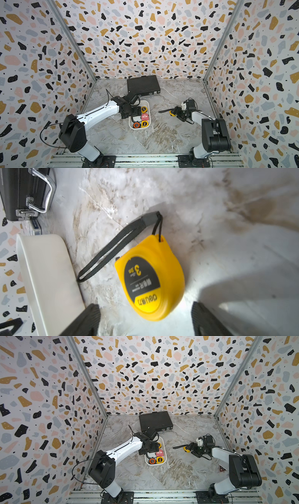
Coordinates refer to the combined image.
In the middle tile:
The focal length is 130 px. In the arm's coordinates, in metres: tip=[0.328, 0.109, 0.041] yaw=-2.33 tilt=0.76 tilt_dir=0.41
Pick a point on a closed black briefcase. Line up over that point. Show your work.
Closed black briefcase: at (21, 172)
Going straight down, the gripper lands at: (147, 309)
Offset right in the image ≈ -0.273 m
Offset up in the image ≈ 0.126 m
Image right, in the arm's axes = (cos(yaw), sin(yaw)) = (cos(-2.33), sin(-2.33)) = (-0.688, -0.725)
Image up, in the arm's axes = (-sin(yaw), cos(yaw)) = (0.725, -0.688)
Move = offset right · image right + offset up · image up = -0.273 · (-0.688, -0.725) + 0.126 · (0.725, -0.688) = (0.279, 0.111) m
Target = tip + move = (0.328, 0.109) + (0.279, 0.111) = (0.607, 0.220) m
Distance to move = √(0.279² + 0.111²) = 0.300 m
Lined up before moving (within 0.02 m)? 0.300 ≥ 0.02, so no
